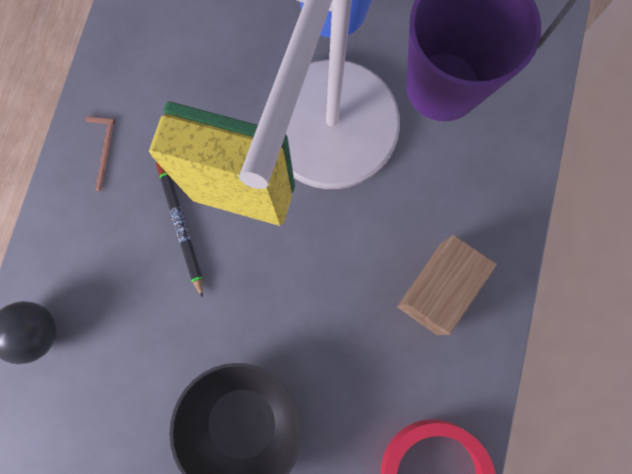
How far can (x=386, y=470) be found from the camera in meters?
0.493

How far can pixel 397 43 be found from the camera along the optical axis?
1.932ft

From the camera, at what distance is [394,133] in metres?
0.557

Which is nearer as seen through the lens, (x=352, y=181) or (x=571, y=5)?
(x=571, y=5)

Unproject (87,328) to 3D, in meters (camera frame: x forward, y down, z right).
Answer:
(0.537, 0.089, -0.221)

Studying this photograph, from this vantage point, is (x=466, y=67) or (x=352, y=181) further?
(x=352, y=181)

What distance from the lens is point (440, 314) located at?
0.487 m

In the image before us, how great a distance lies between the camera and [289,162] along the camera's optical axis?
0.944ft

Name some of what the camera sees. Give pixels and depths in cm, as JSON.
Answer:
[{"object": "sponge", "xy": [218, 161], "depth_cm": 25.4}, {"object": "pencil", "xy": [181, 229], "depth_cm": 54.3}, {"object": "hex key", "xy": [105, 147], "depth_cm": 56.3}, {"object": "bowl", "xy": [236, 423], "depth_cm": 51.8}]

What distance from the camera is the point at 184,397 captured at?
1.600 feet

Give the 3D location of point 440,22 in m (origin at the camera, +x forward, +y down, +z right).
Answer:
(0.402, -0.153, 0.089)

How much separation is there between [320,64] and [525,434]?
759mm

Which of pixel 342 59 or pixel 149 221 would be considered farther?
pixel 149 221

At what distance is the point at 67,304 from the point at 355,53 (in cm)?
38.7

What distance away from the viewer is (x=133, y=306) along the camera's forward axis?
21.28 inches

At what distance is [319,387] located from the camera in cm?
52.8

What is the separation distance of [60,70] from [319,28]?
123.3 centimetres

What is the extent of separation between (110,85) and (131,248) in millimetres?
176
